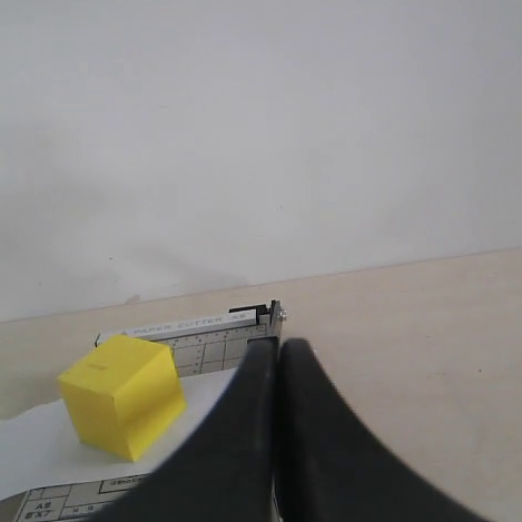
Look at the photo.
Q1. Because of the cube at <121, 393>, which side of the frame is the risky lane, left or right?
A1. Left

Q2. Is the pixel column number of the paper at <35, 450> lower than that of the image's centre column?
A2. Yes

